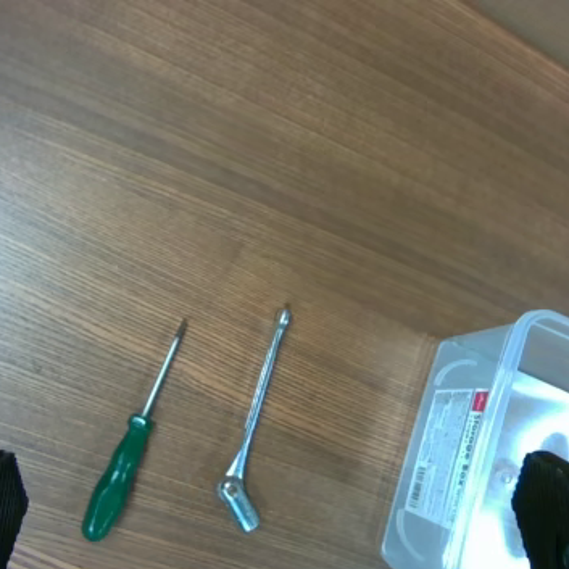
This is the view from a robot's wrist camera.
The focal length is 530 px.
A point further along the ray from the screwdriver at <108, 497> past the white label at <456, 408> lies on which side of the white label at <456, 408>, left or right?
right
Which way in the image would the white label at <456, 408> need to slide to cover the screwdriver at <108, 497>, left or right?
left
